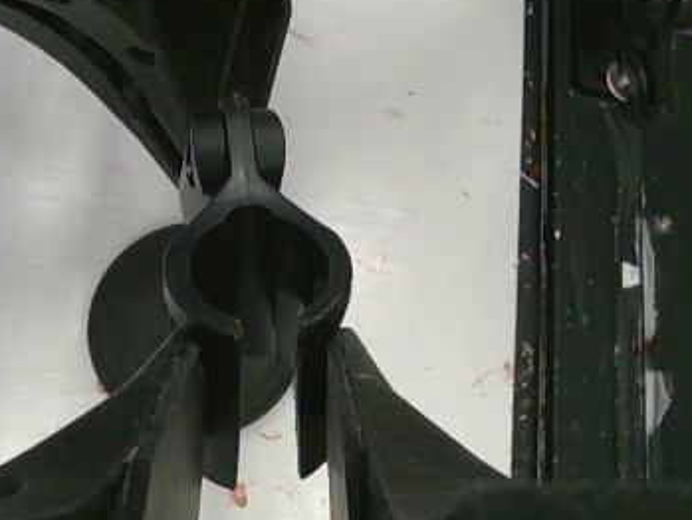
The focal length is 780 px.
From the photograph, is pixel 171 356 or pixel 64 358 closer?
pixel 171 356

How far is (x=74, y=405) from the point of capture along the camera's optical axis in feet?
1.309

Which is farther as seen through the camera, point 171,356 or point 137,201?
point 137,201

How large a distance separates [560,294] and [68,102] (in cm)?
31.4

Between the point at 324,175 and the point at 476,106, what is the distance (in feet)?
0.369

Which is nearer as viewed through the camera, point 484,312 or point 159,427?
point 159,427

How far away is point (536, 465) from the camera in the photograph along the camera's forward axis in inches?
18.42

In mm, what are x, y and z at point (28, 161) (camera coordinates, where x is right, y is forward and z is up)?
(-173, 413, 53)

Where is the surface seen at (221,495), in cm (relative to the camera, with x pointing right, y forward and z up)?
(-6.7, 41.3, -12.5)

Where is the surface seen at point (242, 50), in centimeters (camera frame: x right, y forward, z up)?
(-3.4, 25.5, 6.9)

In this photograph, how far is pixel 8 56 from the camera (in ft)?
1.372

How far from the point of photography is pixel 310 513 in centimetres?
42.4

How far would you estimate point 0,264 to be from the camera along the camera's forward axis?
1.313 feet

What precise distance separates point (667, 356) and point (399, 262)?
18.3cm

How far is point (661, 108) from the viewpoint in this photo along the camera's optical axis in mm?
529

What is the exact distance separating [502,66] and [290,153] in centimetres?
15.5

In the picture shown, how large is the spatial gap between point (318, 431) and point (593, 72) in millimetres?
438

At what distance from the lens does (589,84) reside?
0.516 meters

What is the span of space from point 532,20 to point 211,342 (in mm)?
449

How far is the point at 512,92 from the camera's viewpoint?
503mm

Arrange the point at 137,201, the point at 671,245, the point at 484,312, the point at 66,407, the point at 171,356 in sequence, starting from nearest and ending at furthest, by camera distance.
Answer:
the point at 171,356 < the point at 66,407 < the point at 137,201 < the point at 484,312 < the point at 671,245

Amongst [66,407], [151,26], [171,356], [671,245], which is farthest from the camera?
[671,245]

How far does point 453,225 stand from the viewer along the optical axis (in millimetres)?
476
